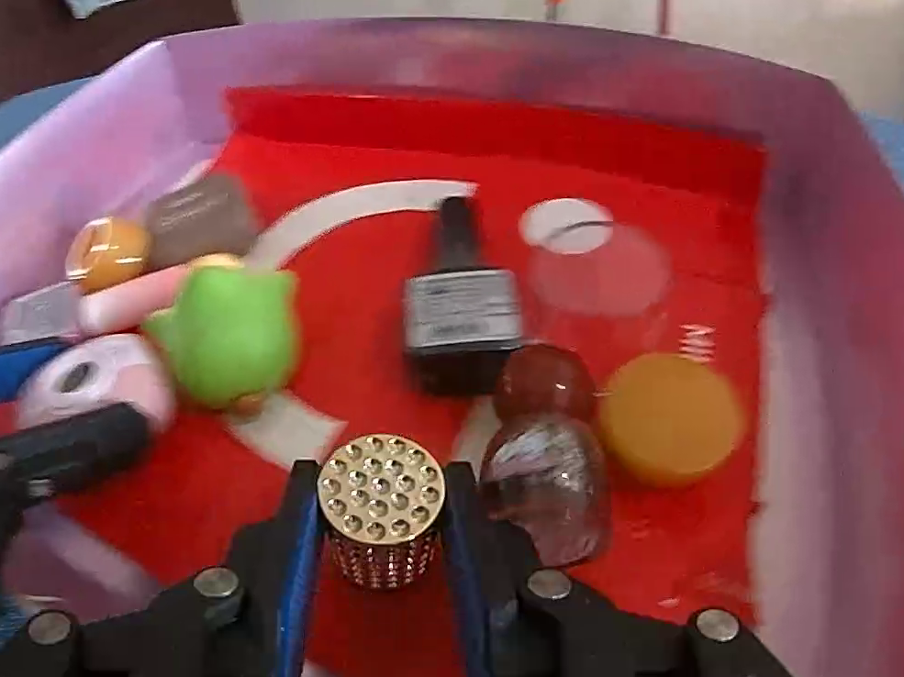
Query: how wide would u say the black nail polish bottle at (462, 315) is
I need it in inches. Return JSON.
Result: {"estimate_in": 1.3}
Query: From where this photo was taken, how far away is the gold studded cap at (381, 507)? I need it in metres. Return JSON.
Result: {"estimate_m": 0.108}
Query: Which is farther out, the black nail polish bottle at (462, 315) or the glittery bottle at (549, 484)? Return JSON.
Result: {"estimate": "black nail polish bottle"}
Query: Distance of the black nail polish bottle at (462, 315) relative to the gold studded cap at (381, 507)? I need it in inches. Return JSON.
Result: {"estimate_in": 2.6}
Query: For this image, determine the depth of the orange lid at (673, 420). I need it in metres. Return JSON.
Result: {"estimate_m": 0.123}
